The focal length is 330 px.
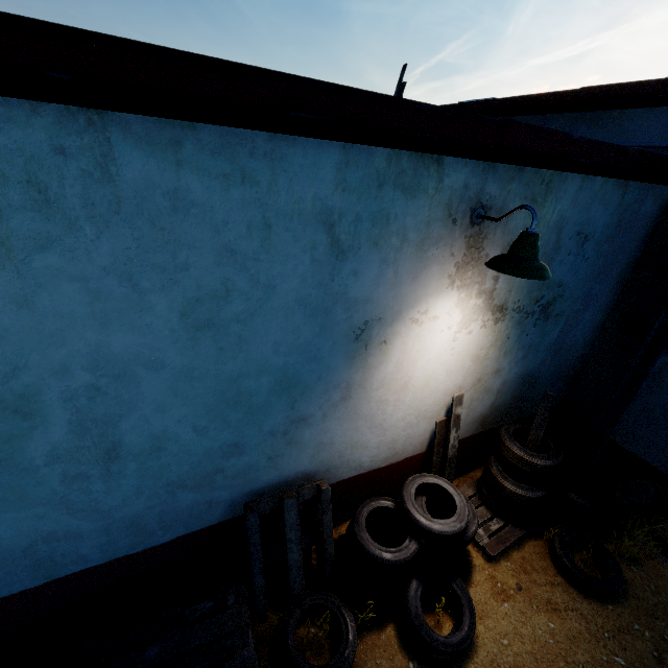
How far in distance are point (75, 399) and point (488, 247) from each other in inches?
130

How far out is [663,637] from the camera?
332 cm

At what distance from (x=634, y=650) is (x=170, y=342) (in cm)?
504

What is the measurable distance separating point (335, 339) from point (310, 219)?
38.1 inches

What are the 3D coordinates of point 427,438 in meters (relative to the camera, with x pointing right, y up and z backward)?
(1.12, -1.26, -4.01)

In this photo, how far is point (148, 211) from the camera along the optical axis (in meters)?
1.76

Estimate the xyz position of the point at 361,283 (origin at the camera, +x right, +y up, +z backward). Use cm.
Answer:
(21, 39, -255)

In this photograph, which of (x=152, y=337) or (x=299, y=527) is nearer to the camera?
(x=152, y=337)

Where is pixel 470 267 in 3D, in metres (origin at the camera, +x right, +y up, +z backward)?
(1.22, 0.59, -2.99)

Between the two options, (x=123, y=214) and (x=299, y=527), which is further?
(x=299, y=527)

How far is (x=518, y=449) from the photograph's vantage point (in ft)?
12.5

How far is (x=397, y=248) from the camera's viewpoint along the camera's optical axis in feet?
8.38

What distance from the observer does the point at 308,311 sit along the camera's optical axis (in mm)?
2465

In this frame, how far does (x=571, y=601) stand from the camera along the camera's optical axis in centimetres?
354

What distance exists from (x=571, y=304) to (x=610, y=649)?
348cm

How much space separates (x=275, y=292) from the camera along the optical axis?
2279 millimetres

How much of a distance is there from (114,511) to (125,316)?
163cm

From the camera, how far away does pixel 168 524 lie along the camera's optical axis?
9.29 feet

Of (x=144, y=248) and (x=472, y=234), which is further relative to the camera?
(x=472, y=234)

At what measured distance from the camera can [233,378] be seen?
245 centimetres

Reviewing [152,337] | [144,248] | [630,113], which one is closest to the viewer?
[144,248]

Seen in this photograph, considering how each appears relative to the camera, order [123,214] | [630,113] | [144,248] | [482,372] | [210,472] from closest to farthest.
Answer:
[123,214] < [144,248] < [210,472] < [482,372] < [630,113]

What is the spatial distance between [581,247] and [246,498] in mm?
4280
